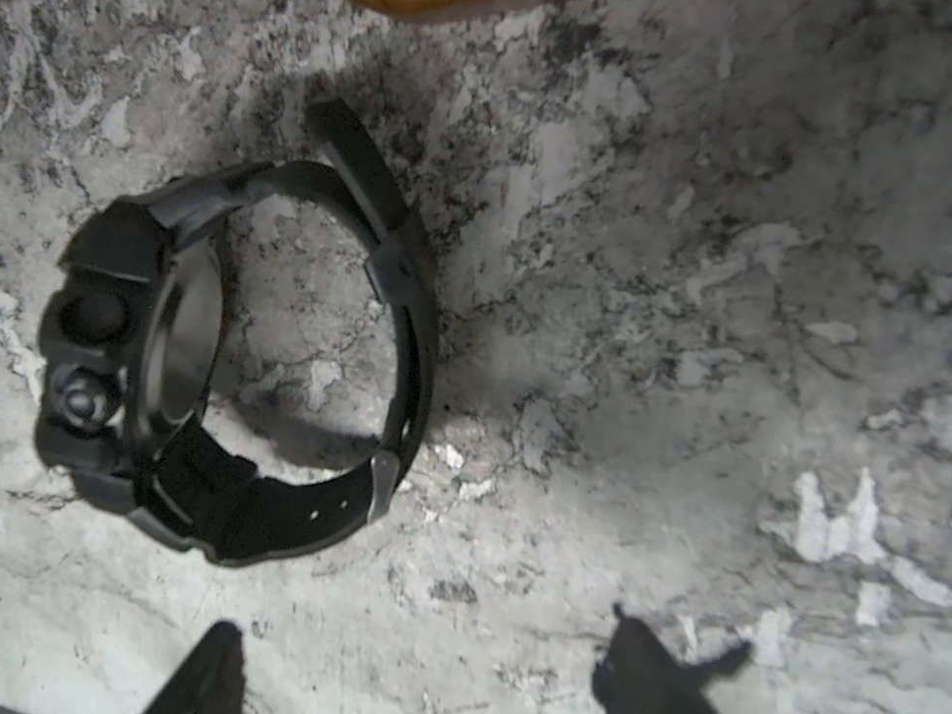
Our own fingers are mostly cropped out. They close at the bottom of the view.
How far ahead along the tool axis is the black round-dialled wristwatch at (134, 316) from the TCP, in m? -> 0.032 m
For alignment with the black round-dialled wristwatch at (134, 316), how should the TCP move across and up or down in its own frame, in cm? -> 4.9 cm to the left, 3.6 cm up
